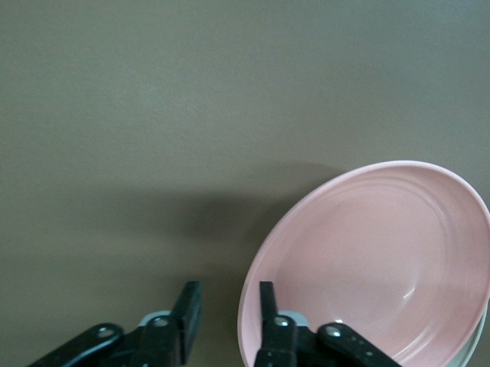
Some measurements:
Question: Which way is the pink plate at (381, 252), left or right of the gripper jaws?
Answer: Right, I think.

